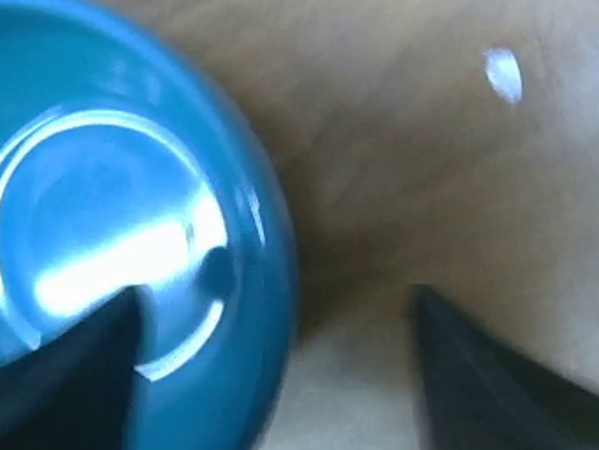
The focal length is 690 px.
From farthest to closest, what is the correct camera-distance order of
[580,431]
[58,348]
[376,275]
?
1. [376,275]
2. [58,348]
3. [580,431]

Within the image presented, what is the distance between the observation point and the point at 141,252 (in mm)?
167

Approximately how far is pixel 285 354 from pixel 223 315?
3.7 centimetres

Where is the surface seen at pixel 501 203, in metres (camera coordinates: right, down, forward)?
(0.045, -0.005, 0.152)

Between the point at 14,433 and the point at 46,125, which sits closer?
the point at 14,433

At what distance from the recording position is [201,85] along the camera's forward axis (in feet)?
0.40

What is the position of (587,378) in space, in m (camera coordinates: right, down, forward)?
(0.064, 0.034, 0.153)

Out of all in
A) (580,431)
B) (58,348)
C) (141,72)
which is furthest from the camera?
(141,72)

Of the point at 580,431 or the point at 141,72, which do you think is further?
the point at 141,72

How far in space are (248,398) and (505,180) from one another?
72 mm

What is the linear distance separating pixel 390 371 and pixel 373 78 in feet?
0.23

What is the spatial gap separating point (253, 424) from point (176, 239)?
52mm

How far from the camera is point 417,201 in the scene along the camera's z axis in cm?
15.7

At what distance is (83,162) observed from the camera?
6.49 inches

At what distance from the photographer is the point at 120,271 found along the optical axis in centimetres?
17.0

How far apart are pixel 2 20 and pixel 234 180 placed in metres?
0.06

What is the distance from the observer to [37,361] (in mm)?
103

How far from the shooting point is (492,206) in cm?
15.3

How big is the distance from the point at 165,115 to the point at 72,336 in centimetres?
5.8

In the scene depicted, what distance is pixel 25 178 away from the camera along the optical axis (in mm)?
169

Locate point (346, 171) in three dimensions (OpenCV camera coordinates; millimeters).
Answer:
(11, -12, 160)

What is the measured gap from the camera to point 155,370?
0.17 meters
